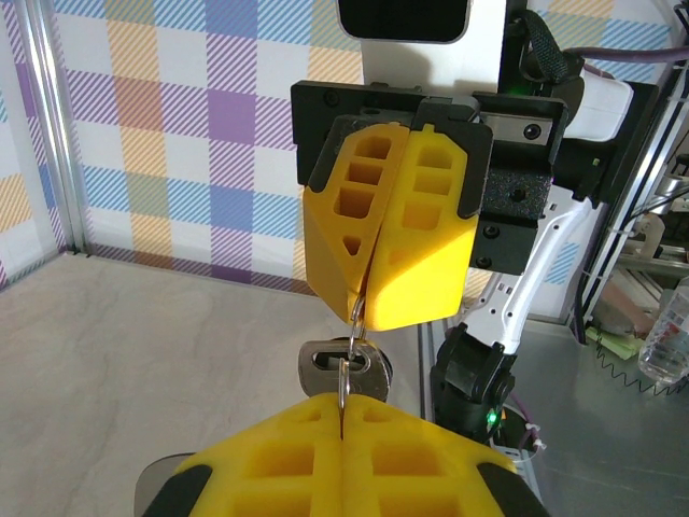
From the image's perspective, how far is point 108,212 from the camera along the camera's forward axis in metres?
0.882

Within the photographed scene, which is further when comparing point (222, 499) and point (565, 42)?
point (565, 42)

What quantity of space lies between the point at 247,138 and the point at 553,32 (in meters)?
0.525

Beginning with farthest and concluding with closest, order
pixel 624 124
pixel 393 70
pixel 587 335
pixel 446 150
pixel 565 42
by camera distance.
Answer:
pixel 587 335 > pixel 565 42 > pixel 624 124 > pixel 393 70 > pixel 446 150

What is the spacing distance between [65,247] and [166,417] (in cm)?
55.8

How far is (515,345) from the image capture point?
0.483 meters

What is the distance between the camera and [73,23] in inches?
28.26

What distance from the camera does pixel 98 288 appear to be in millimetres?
756

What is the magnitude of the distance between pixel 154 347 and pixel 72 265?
316 millimetres

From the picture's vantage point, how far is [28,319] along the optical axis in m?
0.660

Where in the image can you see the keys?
(323, 372)

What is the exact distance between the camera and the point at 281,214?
0.831 m

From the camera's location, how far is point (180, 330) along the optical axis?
2.237 feet

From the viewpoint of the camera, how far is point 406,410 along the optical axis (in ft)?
1.933

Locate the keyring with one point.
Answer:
(355,319)

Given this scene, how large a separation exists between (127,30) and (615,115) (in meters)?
0.742

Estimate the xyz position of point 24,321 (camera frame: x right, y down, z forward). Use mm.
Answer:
(-491, 96, 654)

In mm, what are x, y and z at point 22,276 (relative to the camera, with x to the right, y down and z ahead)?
(-590, 31, 781)

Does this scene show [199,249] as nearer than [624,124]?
No
